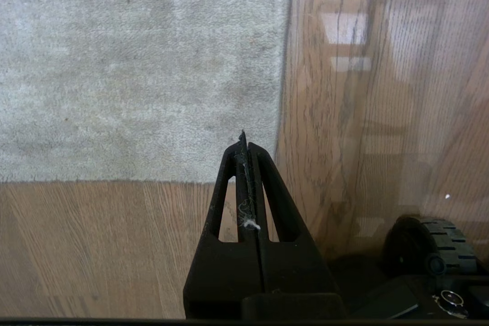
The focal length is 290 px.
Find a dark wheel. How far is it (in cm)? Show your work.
Pixel: (428, 248)
Endpoints: (384, 245), (470, 245)
Apparent size = 470 - 384 = 86 px
Actual size: about 13.4 cm
Distance from the camera = focal length * actual size / apparent size = 290 * 13.4 / 86 = 45.2 cm
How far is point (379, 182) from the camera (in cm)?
50.7
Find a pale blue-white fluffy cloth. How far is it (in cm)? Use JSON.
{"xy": [90, 89], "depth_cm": 44.3}
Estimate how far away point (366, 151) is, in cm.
48.4
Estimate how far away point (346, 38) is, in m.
0.415
